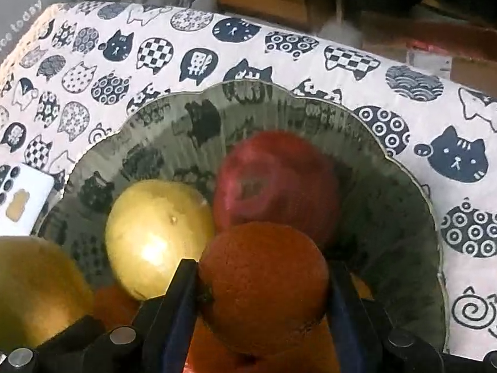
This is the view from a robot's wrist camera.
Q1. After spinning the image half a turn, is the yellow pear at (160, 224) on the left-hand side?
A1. No.

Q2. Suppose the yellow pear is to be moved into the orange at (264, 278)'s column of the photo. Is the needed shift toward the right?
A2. Yes.

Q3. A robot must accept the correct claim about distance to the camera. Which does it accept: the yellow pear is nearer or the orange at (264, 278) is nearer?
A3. The orange is nearer.

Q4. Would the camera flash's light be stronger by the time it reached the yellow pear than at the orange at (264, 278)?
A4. No.

